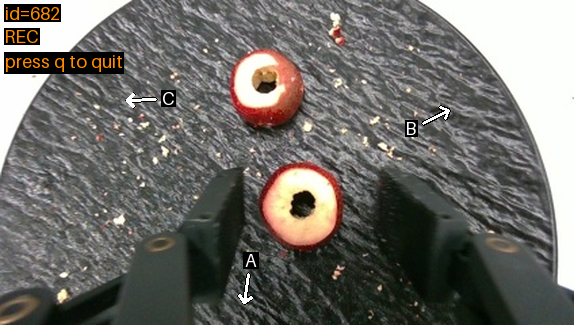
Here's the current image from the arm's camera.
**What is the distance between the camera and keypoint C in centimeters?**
13.1 cm

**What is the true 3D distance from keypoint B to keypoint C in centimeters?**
13.4 cm

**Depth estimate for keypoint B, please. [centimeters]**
11.0 cm

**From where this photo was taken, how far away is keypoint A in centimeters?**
11.7 cm

